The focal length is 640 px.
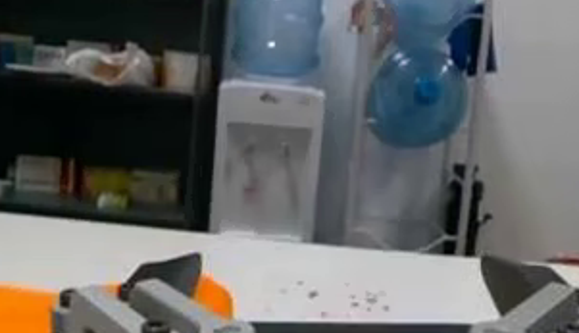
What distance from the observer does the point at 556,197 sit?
2.19 m

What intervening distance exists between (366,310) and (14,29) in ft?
6.22

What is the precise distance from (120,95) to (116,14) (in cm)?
26.8

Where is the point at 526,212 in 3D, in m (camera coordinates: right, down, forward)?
(0.829, 0.160, 2.202)

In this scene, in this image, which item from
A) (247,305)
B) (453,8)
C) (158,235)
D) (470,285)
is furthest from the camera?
(453,8)

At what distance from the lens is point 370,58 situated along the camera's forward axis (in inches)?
69.19

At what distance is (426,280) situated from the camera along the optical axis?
0.67 meters

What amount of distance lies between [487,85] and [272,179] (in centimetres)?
84.3

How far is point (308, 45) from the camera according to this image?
71.88 inches

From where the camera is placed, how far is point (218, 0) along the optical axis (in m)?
2.00

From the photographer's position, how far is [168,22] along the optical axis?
2.08 metres

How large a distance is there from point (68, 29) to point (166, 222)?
0.74 m

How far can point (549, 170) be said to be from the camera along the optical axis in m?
2.17

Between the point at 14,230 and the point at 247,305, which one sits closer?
the point at 247,305

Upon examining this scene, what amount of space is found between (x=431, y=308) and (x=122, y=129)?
1.67m

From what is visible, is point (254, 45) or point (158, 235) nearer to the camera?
point (158, 235)

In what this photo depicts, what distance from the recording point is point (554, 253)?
2224 millimetres

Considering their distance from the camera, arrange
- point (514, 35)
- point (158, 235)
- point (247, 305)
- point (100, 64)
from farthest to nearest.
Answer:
point (514, 35) → point (100, 64) → point (158, 235) → point (247, 305)

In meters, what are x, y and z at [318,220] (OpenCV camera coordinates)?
(0.098, 0.176, 2.133)

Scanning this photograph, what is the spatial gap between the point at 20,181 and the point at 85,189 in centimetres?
20.4

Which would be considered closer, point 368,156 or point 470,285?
point 470,285

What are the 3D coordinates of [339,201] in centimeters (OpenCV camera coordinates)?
(17.2, 11.5, 216.3)

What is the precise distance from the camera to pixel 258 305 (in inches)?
22.72
